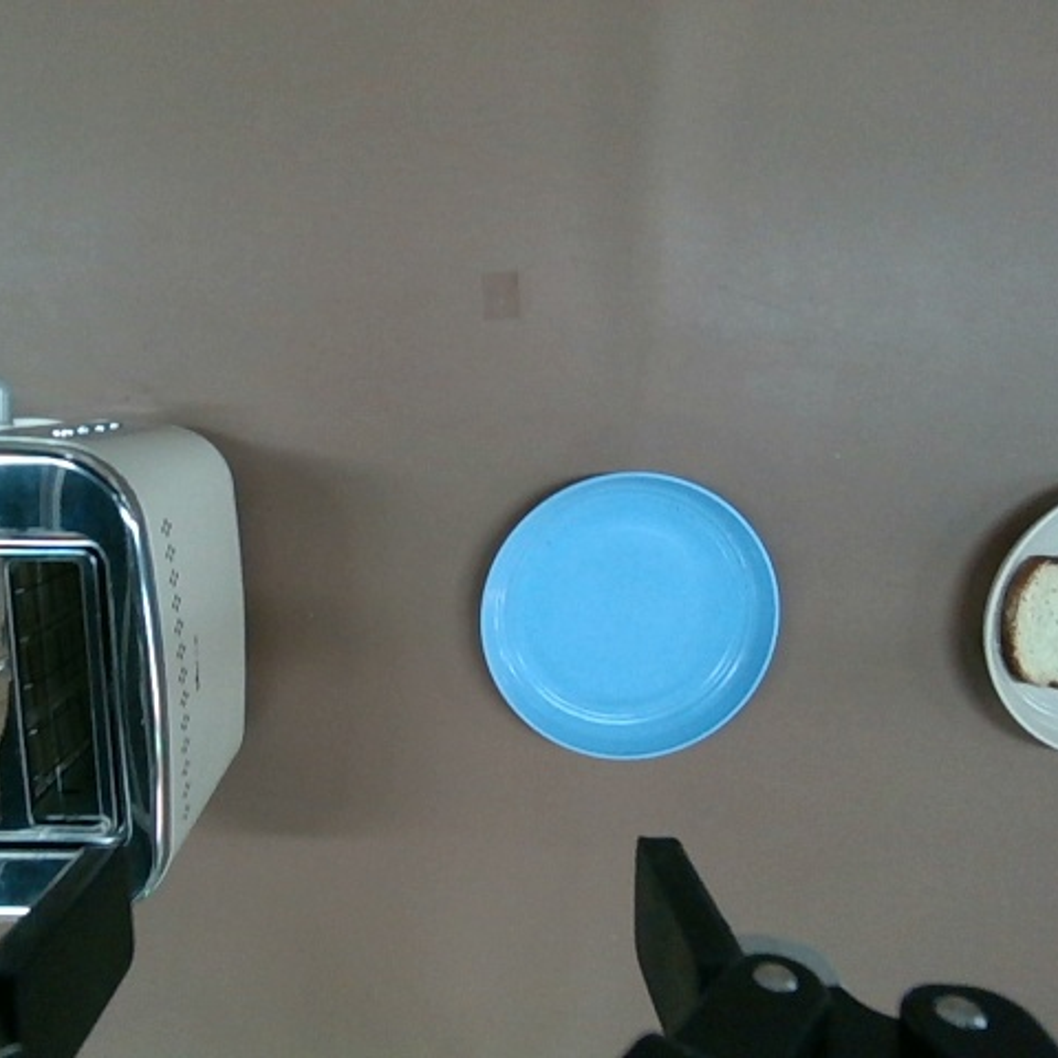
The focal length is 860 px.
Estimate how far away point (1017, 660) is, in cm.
57.4
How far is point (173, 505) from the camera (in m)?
0.446
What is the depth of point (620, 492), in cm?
56.1
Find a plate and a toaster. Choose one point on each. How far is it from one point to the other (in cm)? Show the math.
Plate: at (629, 605), depth ≈ 58.3 cm
Toaster: at (91, 530), depth ≈ 39.9 cm
Gap across the image ≈ 29.6 cm
Depth gap = 58.3 - 39.9 = 18.4 cm
Distance = √(gap across the image² + depth gap²) = √(29.6² + 18.4²) = 34.9 cm
